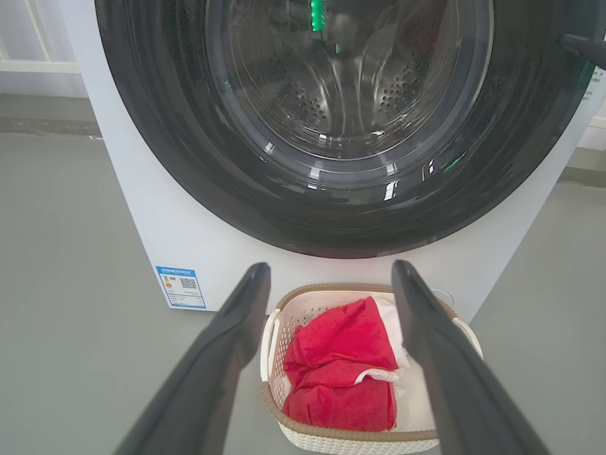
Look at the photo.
Query: Give the depth of the point at (485, 158) relative to the camera. Give it in cm. Reply in plain English.
Result: The point at (485, 158) sits 34.9 cm from the camera.
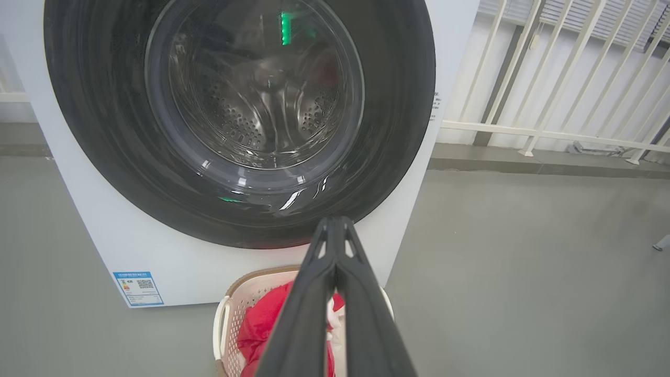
Query: Give the depth of the point at (417, 114) relative to the camera. Give it in cm. Reply in plain English.
Result: The point at (417, 114) sits 38.4 cm from the camera.
